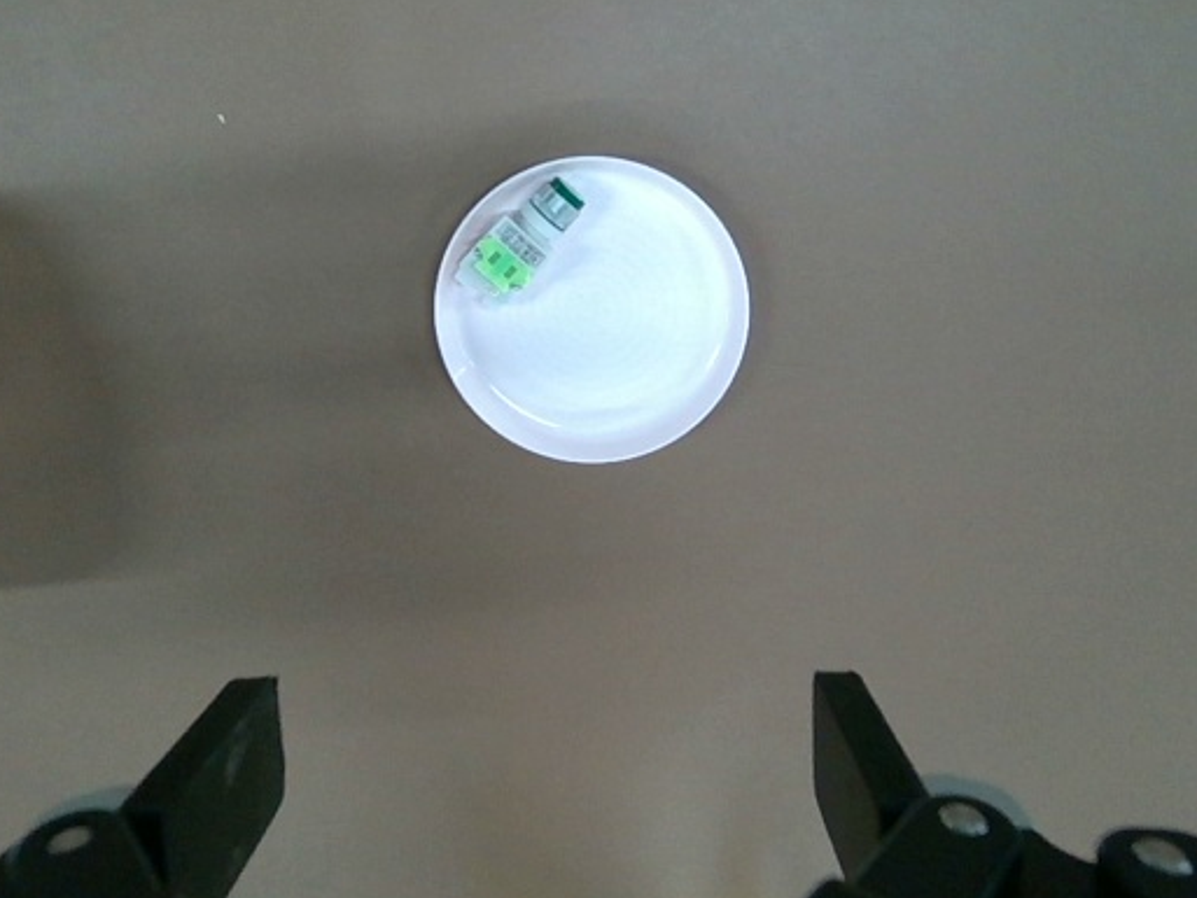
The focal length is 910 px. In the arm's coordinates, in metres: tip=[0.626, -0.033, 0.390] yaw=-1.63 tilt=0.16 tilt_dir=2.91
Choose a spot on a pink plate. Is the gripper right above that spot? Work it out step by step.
Pink plate: pixel (624, 362)
Spot straight below the gripper: (599, 285)
Gap right in the picture ~ 0.014 m
Gap up in the picture ~ -0.047 m
Picture right, in the arm's axes = (cos(yaw), sin(yaw)) = (cos(-1.63), sin(-1.63)) = (-0.059, -0.998)
Picture up, in the arm's axes = (-sin(yaw), cos(yaw)) = (0.998, -0.059)
Move = gap right * picture right + gap up * picture up = 0.014 * (-0.059, -0.998) + (-0.047) * (0.998, -0.059) = (-0.048, -0.011) m
Target = tip + move = (0.626, -0.033) + (-0.048, -0.011) = (0.578, -0.044) m
Distance to move = sqrt((-0.048)**2 + (-0.011)**2) = 0.049 m
Lined up (within 0.02 m)? 0.049 >= 0.02, so no
